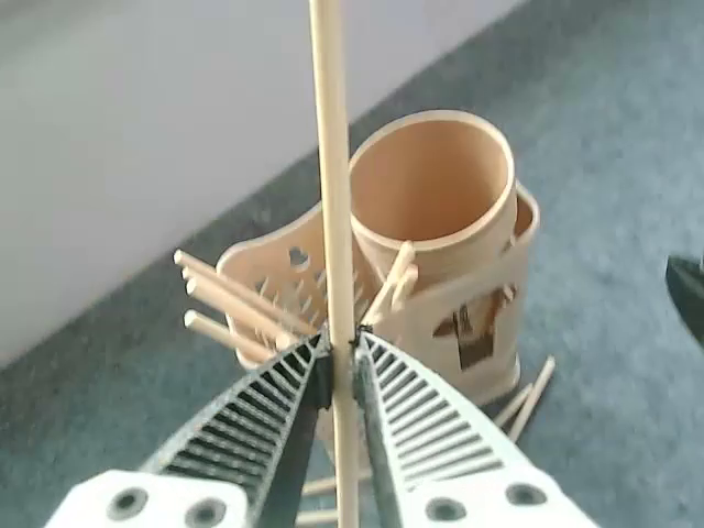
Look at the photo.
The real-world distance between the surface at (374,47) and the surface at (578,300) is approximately 326 millimetres.
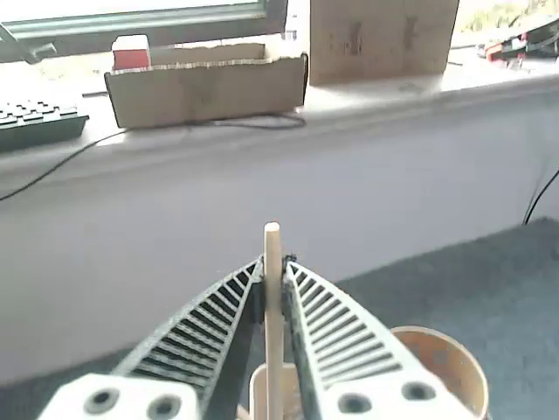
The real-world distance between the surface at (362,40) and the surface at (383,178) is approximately 173 millimetres.
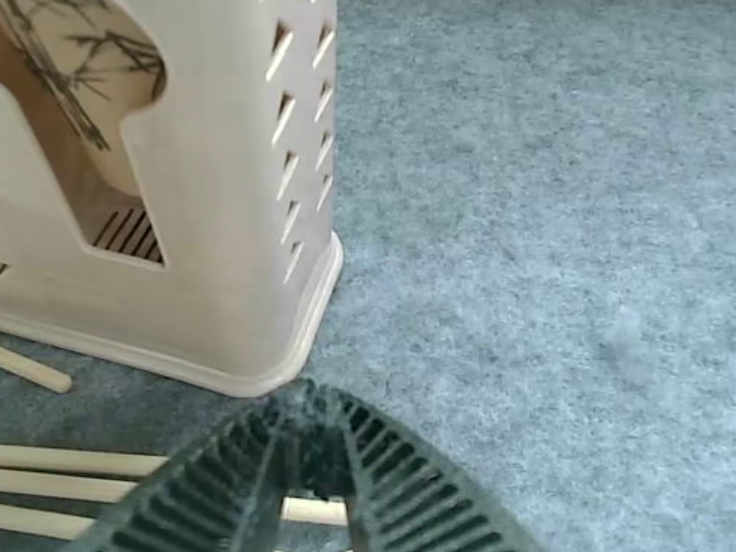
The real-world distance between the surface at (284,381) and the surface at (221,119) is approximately 101 millimetres.
